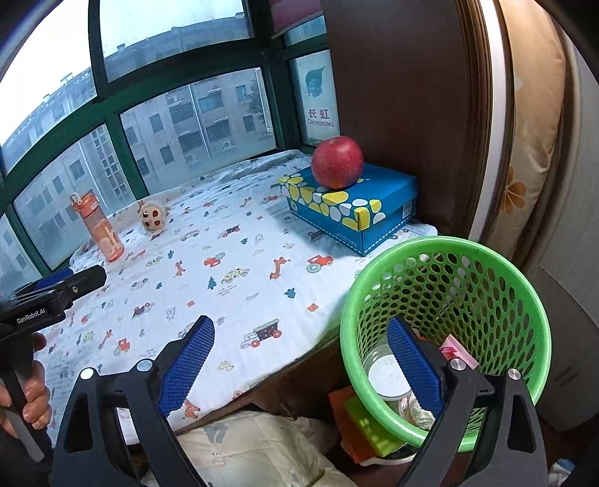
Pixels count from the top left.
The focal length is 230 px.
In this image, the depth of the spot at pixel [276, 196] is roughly 576 millimetres.
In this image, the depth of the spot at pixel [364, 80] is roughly 325 millimetres.
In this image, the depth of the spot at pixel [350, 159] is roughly 322 millimetres.
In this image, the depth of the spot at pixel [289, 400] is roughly 380 millimetres.
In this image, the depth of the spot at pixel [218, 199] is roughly 646 millimetres.
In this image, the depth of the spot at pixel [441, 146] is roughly 277 millimetres.
